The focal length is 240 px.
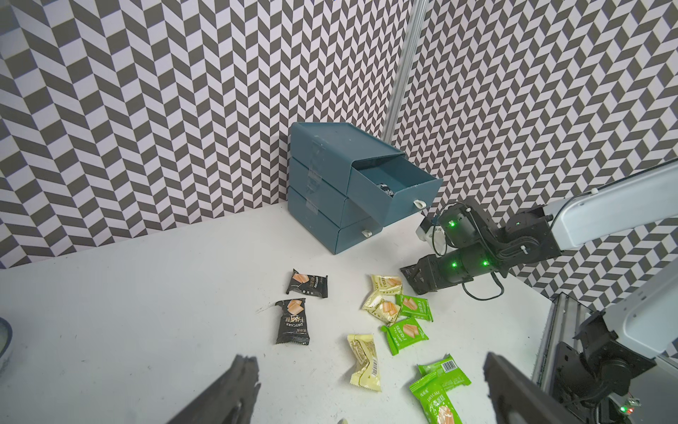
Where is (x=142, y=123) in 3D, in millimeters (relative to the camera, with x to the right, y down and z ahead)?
(-369, -163, 411)

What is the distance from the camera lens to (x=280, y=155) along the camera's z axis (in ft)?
2.109

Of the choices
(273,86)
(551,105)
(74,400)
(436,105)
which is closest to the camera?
(74,400)

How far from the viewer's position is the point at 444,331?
0.482 metres

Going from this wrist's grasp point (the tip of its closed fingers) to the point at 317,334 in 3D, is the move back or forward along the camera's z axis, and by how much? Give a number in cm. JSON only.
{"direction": "forward", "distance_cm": 32.0}

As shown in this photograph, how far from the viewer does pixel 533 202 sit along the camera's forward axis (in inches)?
26.37

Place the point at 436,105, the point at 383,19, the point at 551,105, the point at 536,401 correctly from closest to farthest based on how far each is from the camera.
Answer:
the point at 536,401
the point at 551,105
the point at 383,19
the point at 436,105

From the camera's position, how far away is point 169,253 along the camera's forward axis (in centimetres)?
47.7

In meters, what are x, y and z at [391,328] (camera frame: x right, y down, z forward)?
(0.068, 0.184, 0.445)

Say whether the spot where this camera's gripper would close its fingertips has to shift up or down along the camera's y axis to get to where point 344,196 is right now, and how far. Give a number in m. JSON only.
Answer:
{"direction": "up", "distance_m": 0.102}

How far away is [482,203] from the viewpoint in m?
0.762

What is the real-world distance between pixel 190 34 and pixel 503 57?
0.718 metres

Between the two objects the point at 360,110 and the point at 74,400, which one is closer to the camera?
the point at 74,400

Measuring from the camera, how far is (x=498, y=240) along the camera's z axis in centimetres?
37.0

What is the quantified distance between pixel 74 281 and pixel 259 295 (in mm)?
292

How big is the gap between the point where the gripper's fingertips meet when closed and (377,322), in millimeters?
392

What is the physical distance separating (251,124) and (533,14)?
2.336ft

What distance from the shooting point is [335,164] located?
484 millimetres

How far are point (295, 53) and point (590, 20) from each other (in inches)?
25.44

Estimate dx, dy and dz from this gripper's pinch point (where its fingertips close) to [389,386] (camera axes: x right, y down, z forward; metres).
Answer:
(0.053, 0.192, 0.281)

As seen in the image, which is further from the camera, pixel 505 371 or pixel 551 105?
pixel 551 105

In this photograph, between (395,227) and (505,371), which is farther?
(395,227)

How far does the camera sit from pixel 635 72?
1.605 ft

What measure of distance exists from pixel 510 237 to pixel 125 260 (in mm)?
669

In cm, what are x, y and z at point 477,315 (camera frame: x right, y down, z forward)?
(27.3, 19.3, 53.6)

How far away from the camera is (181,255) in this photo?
47.9 cm

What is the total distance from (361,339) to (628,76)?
0.742m
